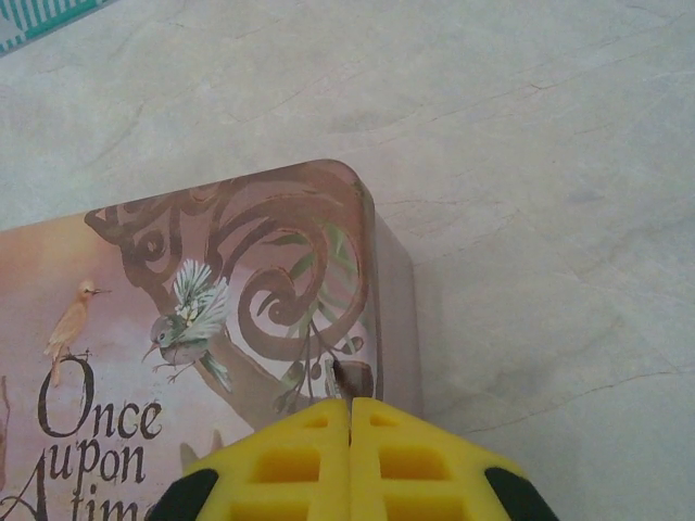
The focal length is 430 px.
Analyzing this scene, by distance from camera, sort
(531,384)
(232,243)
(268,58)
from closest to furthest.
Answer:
(232,243), (531,384), (268,58)

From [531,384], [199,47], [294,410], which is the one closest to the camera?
[294,410]

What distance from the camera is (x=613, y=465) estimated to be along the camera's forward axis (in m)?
0.154

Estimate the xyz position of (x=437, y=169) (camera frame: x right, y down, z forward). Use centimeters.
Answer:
(4.6, -4.5, 20.9)

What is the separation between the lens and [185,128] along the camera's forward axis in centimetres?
28.1

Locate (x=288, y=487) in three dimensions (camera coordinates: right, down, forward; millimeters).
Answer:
(-8, 32, 61)

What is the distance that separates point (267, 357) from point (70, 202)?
0.268 metres

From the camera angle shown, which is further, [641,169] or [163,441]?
[641,169]

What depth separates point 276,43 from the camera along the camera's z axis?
271 mm

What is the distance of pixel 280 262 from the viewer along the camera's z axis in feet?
0.399

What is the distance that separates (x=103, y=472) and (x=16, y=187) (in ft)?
1.005

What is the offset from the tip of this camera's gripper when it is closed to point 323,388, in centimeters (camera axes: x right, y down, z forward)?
(-0.6, -0.3, 1.5)

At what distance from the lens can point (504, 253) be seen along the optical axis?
18.7 cm

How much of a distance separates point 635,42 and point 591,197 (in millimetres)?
76

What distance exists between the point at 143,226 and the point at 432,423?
13.8 cm

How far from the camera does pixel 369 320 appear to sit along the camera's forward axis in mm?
110

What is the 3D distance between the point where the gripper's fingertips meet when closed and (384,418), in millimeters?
14

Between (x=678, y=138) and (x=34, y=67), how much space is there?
0.469 meters

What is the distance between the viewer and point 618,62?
191 mm

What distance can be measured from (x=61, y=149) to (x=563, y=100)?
0.344 meters

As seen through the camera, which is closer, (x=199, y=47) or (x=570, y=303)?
(x=570, y=303)

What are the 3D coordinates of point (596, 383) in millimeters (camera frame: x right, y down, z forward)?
(98, 47, 162)

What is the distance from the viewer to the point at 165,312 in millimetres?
132

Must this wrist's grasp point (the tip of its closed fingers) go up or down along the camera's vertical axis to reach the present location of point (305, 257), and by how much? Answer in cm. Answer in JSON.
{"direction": "up", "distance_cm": 3.6}

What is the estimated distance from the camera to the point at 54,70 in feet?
1.178

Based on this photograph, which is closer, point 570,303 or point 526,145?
point 570,303

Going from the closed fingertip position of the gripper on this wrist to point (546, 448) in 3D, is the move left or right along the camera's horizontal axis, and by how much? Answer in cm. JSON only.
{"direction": "right", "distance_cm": 7.7}
